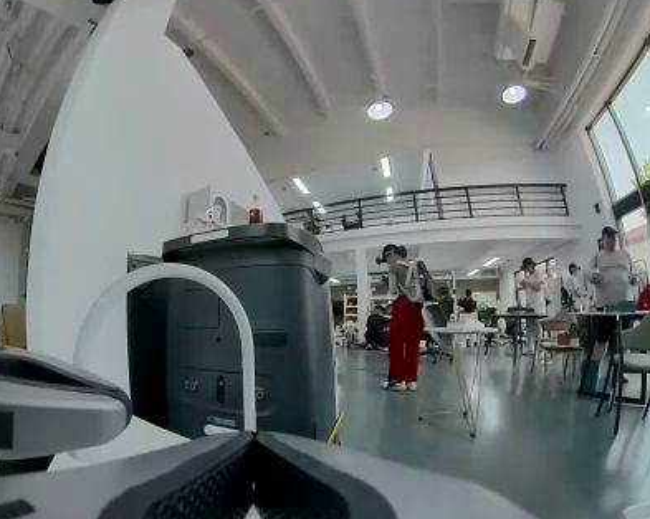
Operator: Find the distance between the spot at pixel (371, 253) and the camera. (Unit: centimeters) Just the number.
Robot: 559.5
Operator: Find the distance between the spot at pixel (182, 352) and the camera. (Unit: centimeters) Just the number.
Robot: 66.1
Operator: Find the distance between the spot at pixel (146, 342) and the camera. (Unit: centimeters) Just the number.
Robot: 76.3
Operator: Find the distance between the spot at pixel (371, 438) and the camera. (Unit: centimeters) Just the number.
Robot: 130.5
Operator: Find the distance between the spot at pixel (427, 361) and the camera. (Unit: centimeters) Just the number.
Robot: 369.2
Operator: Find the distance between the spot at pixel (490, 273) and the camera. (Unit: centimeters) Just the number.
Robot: 555.3
